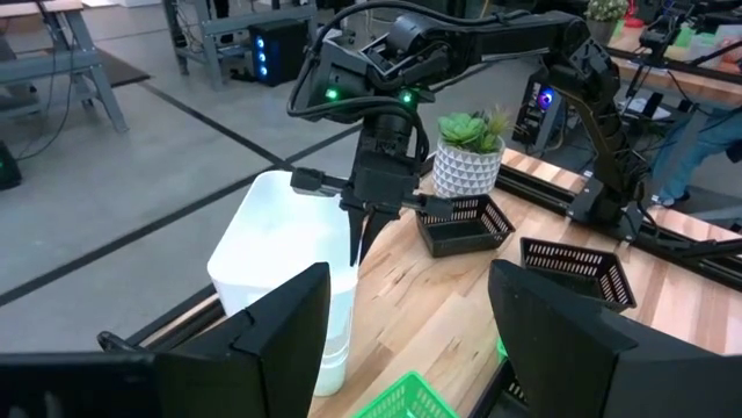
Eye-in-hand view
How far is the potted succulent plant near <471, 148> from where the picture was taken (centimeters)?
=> 72.8 cm.
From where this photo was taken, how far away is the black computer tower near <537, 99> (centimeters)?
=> 259.9 cm.
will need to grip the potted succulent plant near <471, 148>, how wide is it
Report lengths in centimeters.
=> 12.3 cm.
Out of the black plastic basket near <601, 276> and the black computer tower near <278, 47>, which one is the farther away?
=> The black computer tower.
